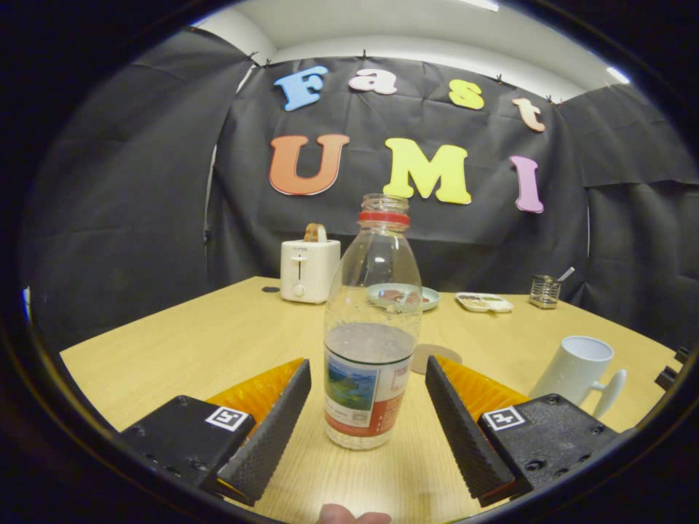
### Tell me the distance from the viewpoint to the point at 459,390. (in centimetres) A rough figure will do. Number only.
9

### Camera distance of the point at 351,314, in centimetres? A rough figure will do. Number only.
13

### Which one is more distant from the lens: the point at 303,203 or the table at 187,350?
point at 303,203

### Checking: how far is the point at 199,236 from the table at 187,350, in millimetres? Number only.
682

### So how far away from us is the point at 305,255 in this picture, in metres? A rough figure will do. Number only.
0.54

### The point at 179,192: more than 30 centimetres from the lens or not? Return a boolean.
true

